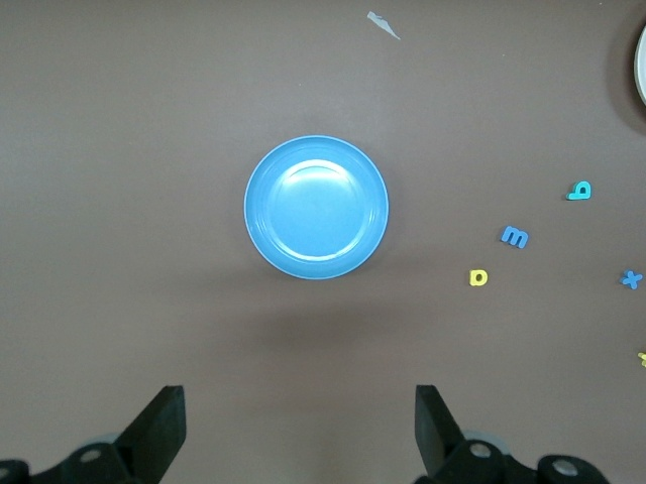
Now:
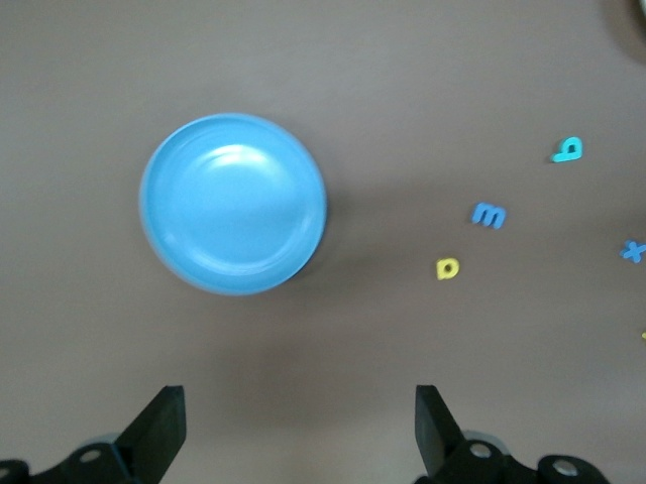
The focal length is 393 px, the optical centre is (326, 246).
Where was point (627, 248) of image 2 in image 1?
[625, 276]
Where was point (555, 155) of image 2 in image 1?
[570, 194]
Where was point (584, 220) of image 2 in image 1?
[591, 249]
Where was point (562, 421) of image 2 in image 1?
[568, 427]
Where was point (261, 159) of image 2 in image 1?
[341, 174]
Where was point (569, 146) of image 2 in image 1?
[581, 188]
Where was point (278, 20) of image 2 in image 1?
[367, 73]
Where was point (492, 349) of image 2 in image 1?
[510, 352]
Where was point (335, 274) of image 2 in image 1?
[387, 273]
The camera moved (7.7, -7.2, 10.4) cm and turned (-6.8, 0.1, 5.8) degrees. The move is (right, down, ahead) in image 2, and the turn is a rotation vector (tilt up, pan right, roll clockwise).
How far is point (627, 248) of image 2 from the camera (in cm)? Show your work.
Same point in image 1: (625, 276)
Lens distortion: small
Without the rotation = (625, 276) rotated by (6.8, -0.1, -5.8) degrees = (624, 199)
Disparity in y = 199 - 248 = -49 px
Pixels from centre = 199 - 246 = -47 px
Depth = (focal length * move down - pixels from centre * move ahead) / disparity = (393 * (-7.2) - (-47) * 10.4) / (-49) = (-2829.6 - (-488.8)) / (-49) = -2340.8 / (-49) = 47.8 cm
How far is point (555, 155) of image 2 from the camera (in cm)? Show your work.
Same point in image 1: (570, 194)
Lens distortion: small
Without the rotation = (570, 194) rotated by (6.8, -0.1, -5.8) degrees = (567, 120)
Disparity in y = 120 - 155 = -35 px
Pixels from centre = 120 - 246 = -126 px
Depth = (focal length * move down - pixels from centre * move ahead) / disparity = (393 * (-7.2) - (-126) * 10.4) / (-35) = (-2829.6 - (-1310.4)) / (-35) = -1519.2 / (-35) = 43.4 cm
